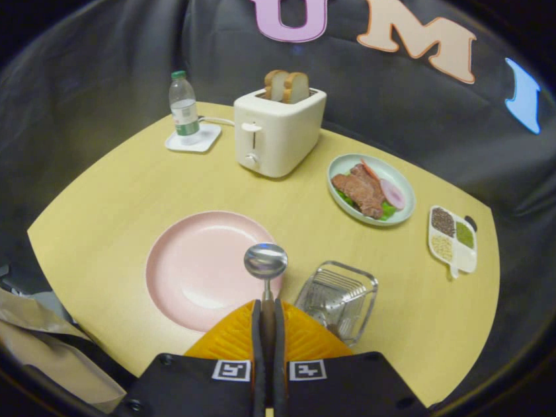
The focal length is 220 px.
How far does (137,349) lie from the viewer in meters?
0.201

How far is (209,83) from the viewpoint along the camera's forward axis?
743 millimetres

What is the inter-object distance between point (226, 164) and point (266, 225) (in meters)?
0.208

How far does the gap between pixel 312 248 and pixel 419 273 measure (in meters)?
0.212

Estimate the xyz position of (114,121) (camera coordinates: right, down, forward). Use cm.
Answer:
(-67.8, -42.9, 63.7)

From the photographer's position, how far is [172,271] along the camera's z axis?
29.2 centimetres

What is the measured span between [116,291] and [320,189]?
44.6cm

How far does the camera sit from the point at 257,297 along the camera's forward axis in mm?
277

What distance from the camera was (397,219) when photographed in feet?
1.240

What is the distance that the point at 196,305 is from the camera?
264mm

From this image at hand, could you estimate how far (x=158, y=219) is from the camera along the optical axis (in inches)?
14.26

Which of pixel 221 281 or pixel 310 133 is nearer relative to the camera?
pixel 221 281

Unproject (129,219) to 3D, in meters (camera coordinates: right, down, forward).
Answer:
(-0.293, 0.021, 0.356)

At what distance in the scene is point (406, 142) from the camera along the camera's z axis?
1.830ft

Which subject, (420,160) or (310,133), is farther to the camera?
(420,160)

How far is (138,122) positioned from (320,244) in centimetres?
96.9

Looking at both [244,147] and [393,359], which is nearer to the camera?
[393,359]
